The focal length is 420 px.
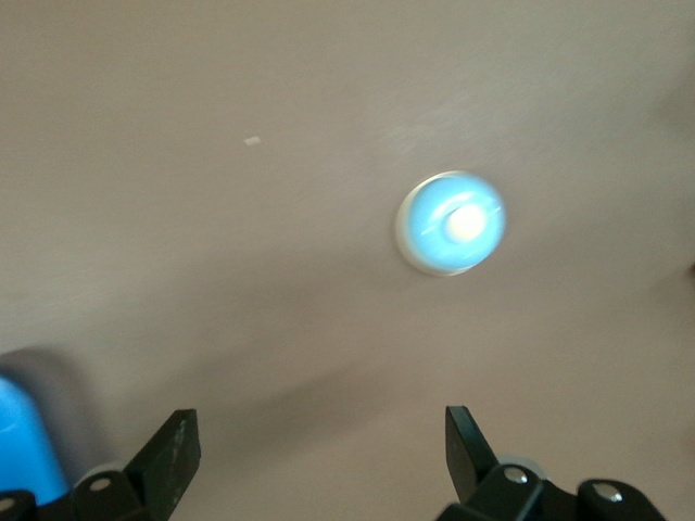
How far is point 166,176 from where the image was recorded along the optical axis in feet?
0.889

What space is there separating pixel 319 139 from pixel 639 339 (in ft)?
0.853

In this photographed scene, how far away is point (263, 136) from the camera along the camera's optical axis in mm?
271

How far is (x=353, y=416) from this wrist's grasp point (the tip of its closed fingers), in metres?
0.136

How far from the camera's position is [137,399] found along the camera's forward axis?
0.285 meters

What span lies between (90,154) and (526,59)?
0.946 feet

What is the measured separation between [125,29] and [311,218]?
16.6cm

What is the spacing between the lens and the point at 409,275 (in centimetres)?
28.3

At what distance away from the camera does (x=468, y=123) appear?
0.274 meters

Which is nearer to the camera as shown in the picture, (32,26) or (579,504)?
(579,504)

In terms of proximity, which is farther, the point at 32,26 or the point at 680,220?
the point at 680,220

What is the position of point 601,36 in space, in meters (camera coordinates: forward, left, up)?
(0.271, -0.163, 0.147)

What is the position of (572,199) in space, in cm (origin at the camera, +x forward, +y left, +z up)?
(28.1, -15.0, 4.2)

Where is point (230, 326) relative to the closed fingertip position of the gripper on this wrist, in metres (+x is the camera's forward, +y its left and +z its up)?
(0.118, 0.069, 0.017)

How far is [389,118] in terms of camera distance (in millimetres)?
272

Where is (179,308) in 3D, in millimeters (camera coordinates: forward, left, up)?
(280, 114, -31)

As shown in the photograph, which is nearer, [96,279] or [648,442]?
[96,279]

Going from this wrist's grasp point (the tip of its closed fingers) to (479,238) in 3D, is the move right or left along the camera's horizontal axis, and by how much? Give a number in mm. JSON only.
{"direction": "right", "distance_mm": 86}

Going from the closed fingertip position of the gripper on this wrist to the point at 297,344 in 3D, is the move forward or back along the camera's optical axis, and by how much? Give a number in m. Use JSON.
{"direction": "forward", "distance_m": 0.121}

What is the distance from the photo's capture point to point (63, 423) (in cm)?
28.5

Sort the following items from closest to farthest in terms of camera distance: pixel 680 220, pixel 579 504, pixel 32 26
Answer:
pixel 579 504 → pixel 32 26 → pixel 680 220

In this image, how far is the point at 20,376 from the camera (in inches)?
11.05

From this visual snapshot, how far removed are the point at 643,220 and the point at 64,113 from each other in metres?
0.388

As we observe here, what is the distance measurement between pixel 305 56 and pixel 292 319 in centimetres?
17.1

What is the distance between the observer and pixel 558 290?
0.287 metres

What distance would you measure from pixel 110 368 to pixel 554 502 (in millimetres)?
279

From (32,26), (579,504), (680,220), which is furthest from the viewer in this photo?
(680,220)
